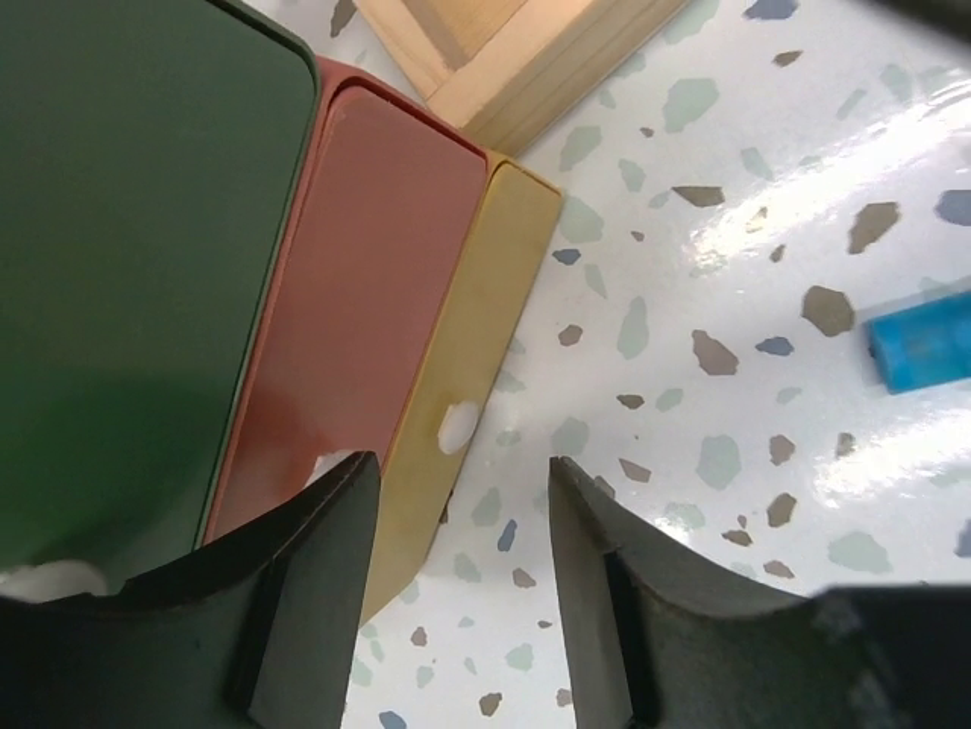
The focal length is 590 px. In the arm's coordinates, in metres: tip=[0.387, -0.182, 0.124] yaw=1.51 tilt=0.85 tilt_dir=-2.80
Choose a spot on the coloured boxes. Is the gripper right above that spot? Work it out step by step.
Coloured boxes: pixel (364, 289)
Spot straight below the gripper: (575, 411)
Offset right in the image ≈ -0.015 m
Offset up in the image ≈ 0.043 m
Image right, in the arm's axes = (cos(yaw), sin(yaw)) = (cos(1.51), sin(1.51)) = (0.061, 0.998)
Image up, in the arm's axes = (-sin(yaw), cos(yaw)) = (-0.998, 0.061)
Move = offset right × image right + offset up × image up = -0.015 × (0.061, 0.998) + 0.043 × (-0.998, 0.061) = (-0.044, -0.012) m
Target = tip + move = (0.387, -0.182) + (-0.044, -0.012) = (0.343, -0.194) m
Distance to move = √((-0.044)² + (-0.012)²) = 0.046 m
Lined up (within 0.02 m)? 0.046 ≥ 0.02, so no
